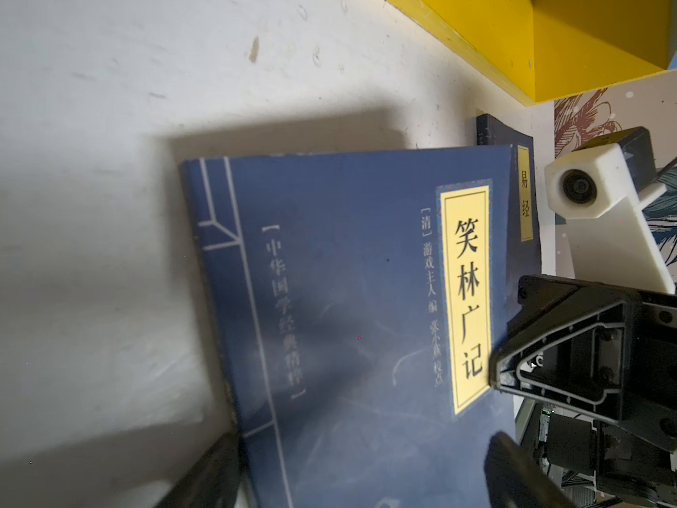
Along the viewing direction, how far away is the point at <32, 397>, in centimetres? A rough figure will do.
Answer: The depth is 7 cm.
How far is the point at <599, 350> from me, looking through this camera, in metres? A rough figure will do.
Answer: It's roughly 0.16 m from the lens.
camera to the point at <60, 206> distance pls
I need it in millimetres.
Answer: I'd estimate 71 mm.
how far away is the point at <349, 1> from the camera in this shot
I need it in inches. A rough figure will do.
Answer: Somewhere near 5 in.
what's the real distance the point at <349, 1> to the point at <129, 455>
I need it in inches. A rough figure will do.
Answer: Around 6 in, point to point.
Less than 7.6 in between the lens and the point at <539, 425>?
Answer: no
